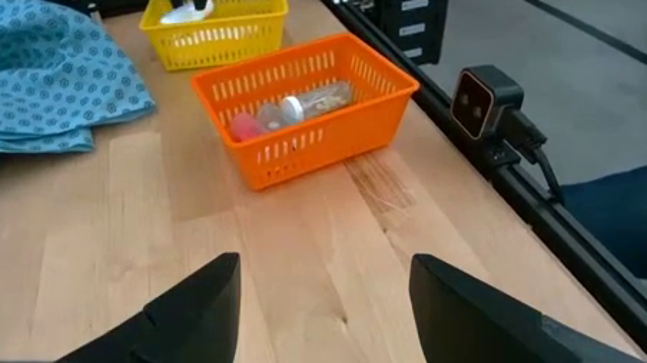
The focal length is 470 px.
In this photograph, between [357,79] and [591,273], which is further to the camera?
[357,79]

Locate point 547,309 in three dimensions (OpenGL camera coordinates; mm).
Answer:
(139, -80, -301)

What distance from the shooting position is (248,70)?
0.403 metres

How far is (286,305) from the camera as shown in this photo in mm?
313

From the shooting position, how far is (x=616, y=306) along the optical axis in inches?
11.46

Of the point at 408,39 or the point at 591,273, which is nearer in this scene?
the point at 591,273

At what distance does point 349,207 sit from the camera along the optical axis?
378 mm

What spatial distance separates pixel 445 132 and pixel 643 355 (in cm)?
21.5

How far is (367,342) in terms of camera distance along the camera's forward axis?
0.295 metres

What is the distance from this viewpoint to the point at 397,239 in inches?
13.73

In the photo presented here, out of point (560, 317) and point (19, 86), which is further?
point (19, 86)

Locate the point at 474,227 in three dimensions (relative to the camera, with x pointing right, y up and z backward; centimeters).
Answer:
(11.1, -3.5, -35.6)

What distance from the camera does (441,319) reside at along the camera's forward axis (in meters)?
0.091

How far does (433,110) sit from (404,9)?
1.207ft

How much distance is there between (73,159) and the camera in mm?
423

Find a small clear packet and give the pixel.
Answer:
[317, 100]

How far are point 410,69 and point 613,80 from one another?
5.486 feet

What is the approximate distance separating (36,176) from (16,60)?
151mm
